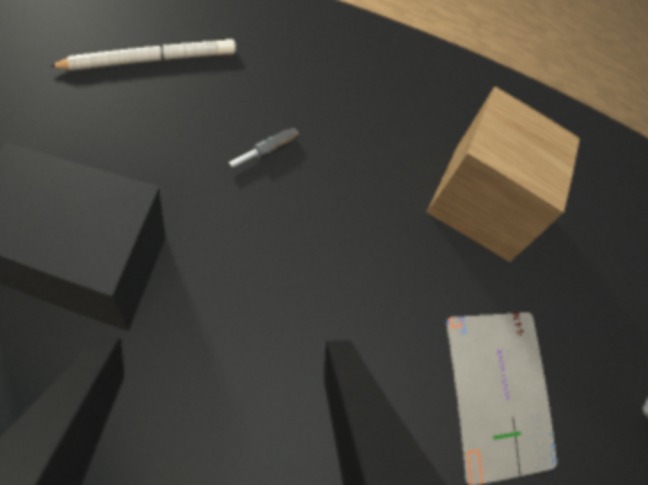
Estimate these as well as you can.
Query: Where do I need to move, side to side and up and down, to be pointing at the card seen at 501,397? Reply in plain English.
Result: It needs 13.2 cm to the right and 7.0 cm down.
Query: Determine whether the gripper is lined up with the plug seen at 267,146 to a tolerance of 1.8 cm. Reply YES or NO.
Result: NO
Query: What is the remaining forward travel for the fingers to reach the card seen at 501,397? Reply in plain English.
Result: 7.4 cm more.
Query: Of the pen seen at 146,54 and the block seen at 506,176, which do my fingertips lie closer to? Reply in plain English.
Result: Pretty sure it's the block.
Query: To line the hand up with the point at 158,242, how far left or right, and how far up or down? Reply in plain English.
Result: Move 3.8 cm to the left and 0.1 cm up.
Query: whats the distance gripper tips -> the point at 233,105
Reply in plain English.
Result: Looks like 19.5 cm.
